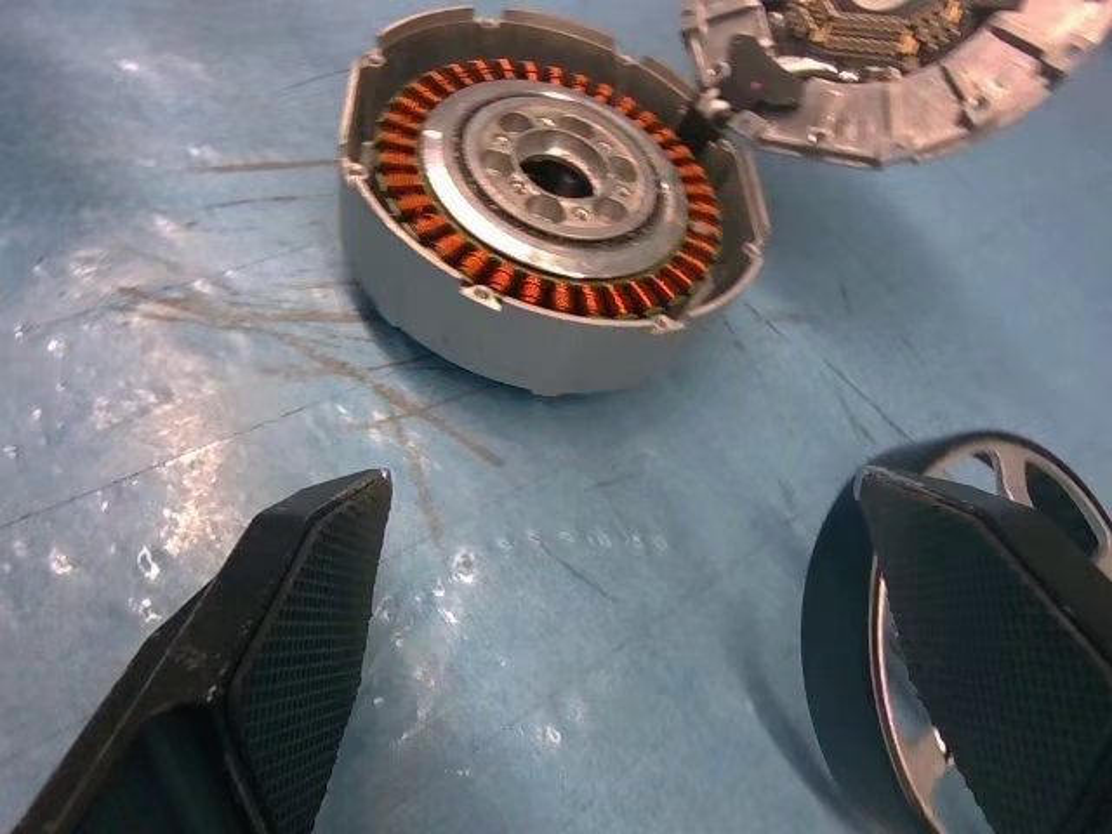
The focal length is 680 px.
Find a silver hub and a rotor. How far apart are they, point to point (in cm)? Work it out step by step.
Silver hub: pixel (551, 174), depth ≈ 15.4 cm
Rotor: pixel (869, 687), depth ≈ 10.6 cm
Difference in the image plane ≈ 11.0 cm
Depth difference = 15.4 − 10.6 = 4.8 cm
Total distance = √(difference in the image plane² + depth difference²) = √(11.0² + 4.8²) = 12.0 cm
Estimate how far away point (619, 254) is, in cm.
14.1
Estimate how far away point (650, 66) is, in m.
0.170
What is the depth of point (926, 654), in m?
0.084
